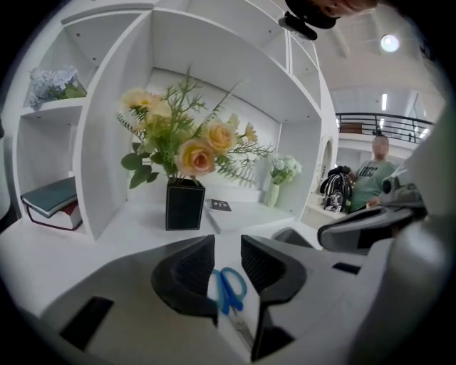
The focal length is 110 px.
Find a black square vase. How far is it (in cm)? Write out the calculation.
Location: (186, 197)
Opposite edges: (166, 204), (202, 205)
Size in pixels = √((202 − 166)² + (205 − 204)²) = 36 px
Actual size ≈ 8.5 cm
Depth = focal length × actual size ÷ size in pixels = 110 × 8.5 ÷ 36 = 26.0 cm
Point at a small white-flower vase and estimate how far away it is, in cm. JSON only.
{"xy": [271, 197], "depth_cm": 53.1}
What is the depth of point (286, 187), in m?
0.526
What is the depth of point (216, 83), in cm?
34.4
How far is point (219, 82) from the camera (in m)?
0.337
